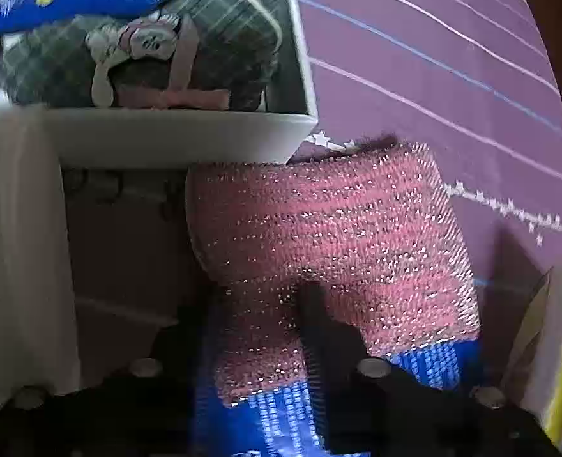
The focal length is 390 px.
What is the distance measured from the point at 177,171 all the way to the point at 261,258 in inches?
1.72

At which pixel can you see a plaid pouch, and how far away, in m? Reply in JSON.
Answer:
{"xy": [197, 38], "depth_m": 0.102}

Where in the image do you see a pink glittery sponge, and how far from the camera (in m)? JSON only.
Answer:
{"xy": [330, 238], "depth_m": 0.137}

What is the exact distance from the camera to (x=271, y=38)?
11.1 centimetres

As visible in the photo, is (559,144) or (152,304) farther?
(559,144)

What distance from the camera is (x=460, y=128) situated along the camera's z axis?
0.198 meters

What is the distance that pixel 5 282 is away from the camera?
66mm

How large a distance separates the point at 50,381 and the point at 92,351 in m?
0.039

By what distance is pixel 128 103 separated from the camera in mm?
102

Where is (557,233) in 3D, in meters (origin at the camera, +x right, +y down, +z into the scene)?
(0.179, 0.008, 0.208)

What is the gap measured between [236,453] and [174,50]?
0.428 feet

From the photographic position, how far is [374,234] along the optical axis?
0.140 meters

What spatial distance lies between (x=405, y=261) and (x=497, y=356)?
0.087 m

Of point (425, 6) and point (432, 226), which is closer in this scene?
point (432, 226)

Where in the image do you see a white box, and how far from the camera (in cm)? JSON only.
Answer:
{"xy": [178, 140], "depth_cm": 11.4}

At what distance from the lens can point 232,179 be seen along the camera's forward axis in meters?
0.134

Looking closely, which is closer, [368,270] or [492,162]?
[368,270]

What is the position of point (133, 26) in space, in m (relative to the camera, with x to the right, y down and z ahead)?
(-0.045, -0.061, 0.102)

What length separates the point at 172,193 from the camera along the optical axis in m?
0.136

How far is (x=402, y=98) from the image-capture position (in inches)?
7.38
